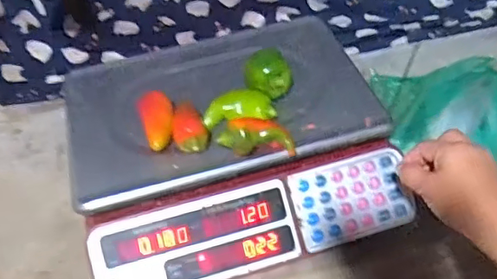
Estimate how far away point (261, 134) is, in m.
0.520
